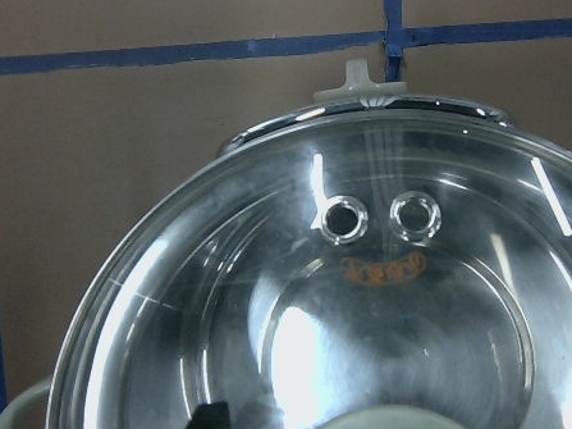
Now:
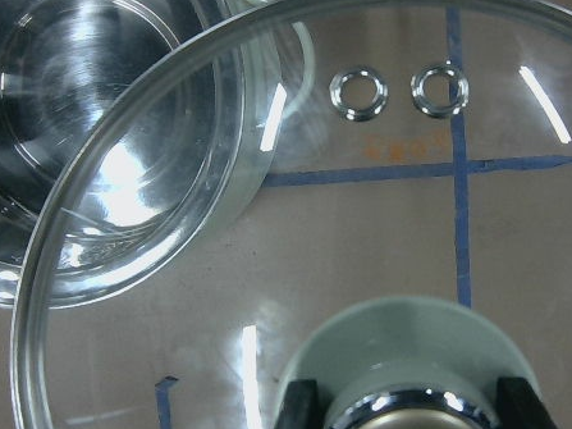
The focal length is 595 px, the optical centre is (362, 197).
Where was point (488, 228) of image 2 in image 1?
out of view
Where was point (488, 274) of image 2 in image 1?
out of view
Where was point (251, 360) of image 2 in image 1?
out of view
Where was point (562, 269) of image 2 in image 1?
out of view
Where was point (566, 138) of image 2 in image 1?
out of view
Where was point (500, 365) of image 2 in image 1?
moved
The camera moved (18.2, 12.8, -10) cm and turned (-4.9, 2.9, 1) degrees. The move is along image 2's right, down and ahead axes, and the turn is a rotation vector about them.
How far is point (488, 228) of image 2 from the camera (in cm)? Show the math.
Same point in image 1: out of view, so can't triangulate
Depth ≈ 45.2 cm
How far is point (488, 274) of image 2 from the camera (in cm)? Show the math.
Same point in image 1: out of view, so can't triangulate
Depth ≈ 45.8 cm
